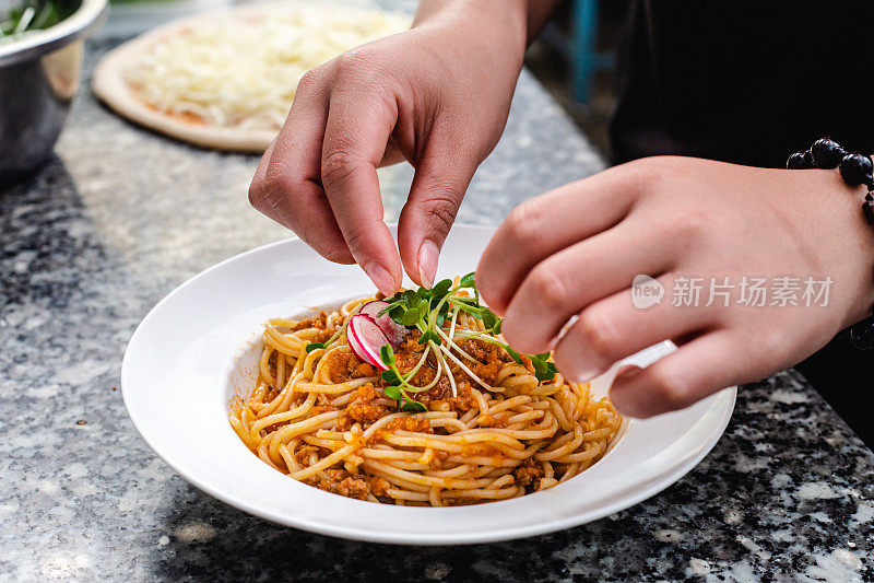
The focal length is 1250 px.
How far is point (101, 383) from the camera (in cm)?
61.4
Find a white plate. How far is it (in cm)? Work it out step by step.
Position in the image: (226, 470)
Endpoints: (126, 352), (676, 479)
Apparent size = sqrt((676 - 126)**2 + (479 - 352)**2) = 564 px
Actual size ~ 22.7 cm
Distance from the camera = focal length * actual size / apparent size = 1250 * 22.7 / 564 = 50.3 cm
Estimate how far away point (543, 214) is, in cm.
44.6
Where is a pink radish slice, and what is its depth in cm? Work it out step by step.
Position in the image: (366, 339)
Endpoints: (354, 315), (381, 370)
Apparent size = sqrt((381 - 354)**2 + (370 - 315)**2) = 61 px
Actual size ~ 2.8 cm
Distance from the camera = focal length * actual size / apparent size = 1250 * 2.8 / 61 = 57.4 cm
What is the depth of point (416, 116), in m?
0.575
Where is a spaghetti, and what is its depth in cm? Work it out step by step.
Position in the image: (433, 443)
Endpoints: (239, 397), (616, 433)
Apparent size = sqrt((616 - 239)**2 + (433 - 397)**2) = 379 px
Actual size ~ 16.9 cm
Distance from the camera = focal length * actual size / apparent size = 1250 * 16.9 / 379 = 55.7 cm
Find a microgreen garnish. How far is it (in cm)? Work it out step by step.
Position in the image: (440, 341)
Endpoints: (381, 348), (547, 352)
Apparent size = sqrt((547 - 381)**2 + (352 - 348)**2) = 166 px
Actual size ~ 7.5 cm
Distance from the camera = focal length * actual size / apparent size = 1250 * 7.5 / 166 = 56.5 cm
